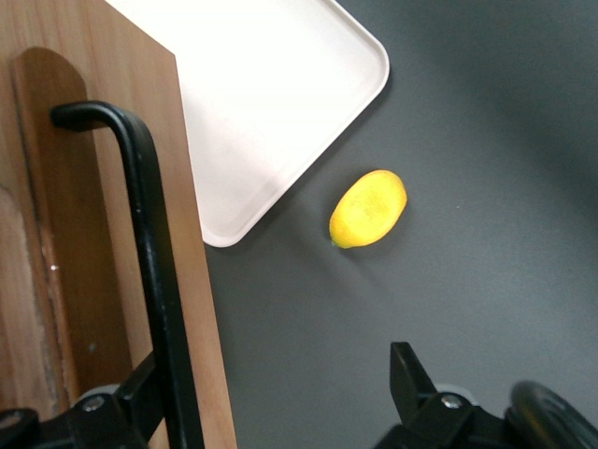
Prompt: Give the depth of the spot at <50, 433> relative to the camera. [centimetres] No need to be exact.
Response: Around 9 centimetres

Prompt: If I'm looking through this camera, how far away is the spot at <167, 421> in centimetres? No need to be exact.
Response: Around 12 centimetres

Prompt: For this photo, is the spot at <508, 413> or the spot at <338, 325> closer to the camera?
Response: The spot at <508, 413>

Prompt: Please estimate how far the spot at <508, 413> lies from the spot at <317, 310>. [centimetres] No need to be exact.
Response: Around 30 centimetres

Prompt: What's the depth of the spot at <366, 103> in this frame in centimetres? No need to be exact.
Response: Around 36 centimetres

Prompt: how far is the spot at <366, 103> from the spot at <338, 325> in real life
[centimetres] No need to be exact.
Response: Around 23 centimetres

Prompt: the camera and the spot at <317, 310> less than 50 centimetres apart? Return a boolean.
Response: True

Prompt: Taking 57 centimetres as the threshold, is the spot at <343, 386> beyond it from the camera? Return a boolean.
Response: False

